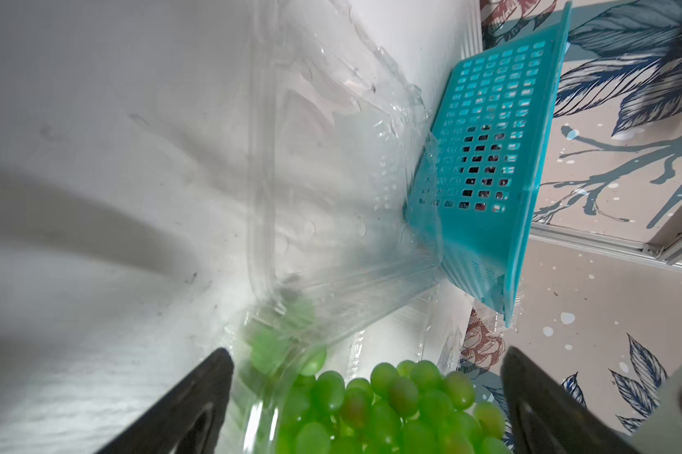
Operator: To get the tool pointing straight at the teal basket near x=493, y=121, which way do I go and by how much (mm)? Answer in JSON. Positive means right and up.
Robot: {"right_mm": 117, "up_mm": 37}
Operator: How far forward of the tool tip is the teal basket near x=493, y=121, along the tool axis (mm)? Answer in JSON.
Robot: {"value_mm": 193}
